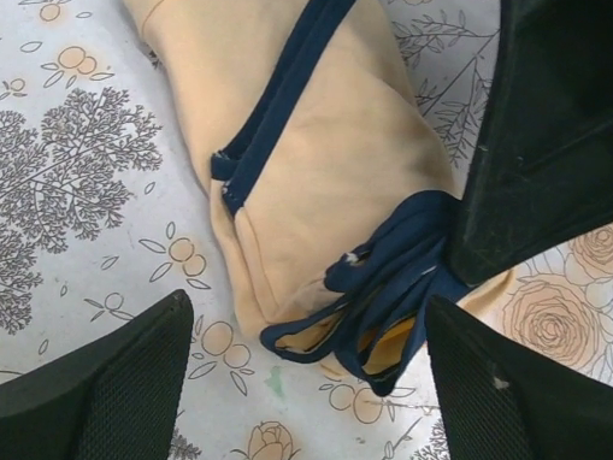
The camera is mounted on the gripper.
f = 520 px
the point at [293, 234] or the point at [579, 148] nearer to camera the point at [579, 148]
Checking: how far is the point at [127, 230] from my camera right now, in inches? 7.9 inches
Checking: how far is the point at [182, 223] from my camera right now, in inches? 8.0 inches
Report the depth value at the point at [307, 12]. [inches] 7.7 inches
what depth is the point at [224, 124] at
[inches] 7.8 inches
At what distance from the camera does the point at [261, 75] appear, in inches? 7.9 inches
